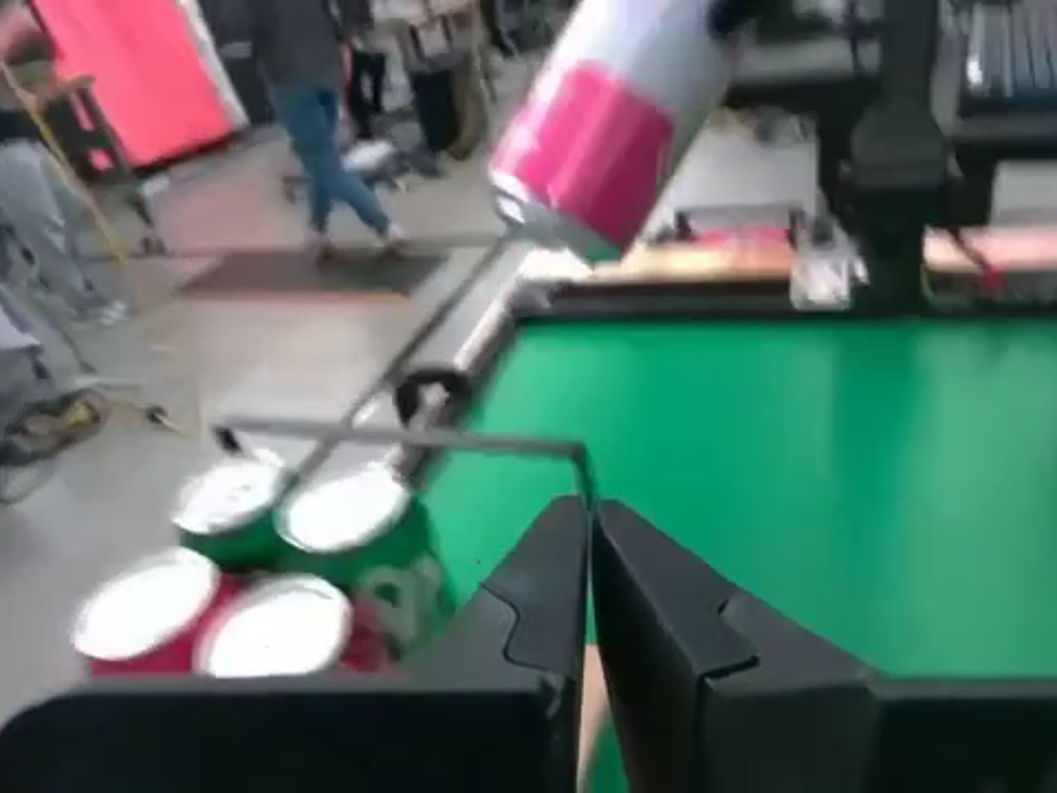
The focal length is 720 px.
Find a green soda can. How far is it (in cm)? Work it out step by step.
Location: (223, 516)
Endpoints: (175, 512), (276, 512)
Apparent span = 276 - 175 = 101 px
Actual span ~ 4.8 cm
Depth = focal length * actual span / apparent span = 720 * 4.8 / 101 = 34.2 cm
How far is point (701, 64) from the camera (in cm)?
26.5
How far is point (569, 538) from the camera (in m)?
0.088
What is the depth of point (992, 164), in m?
0.798
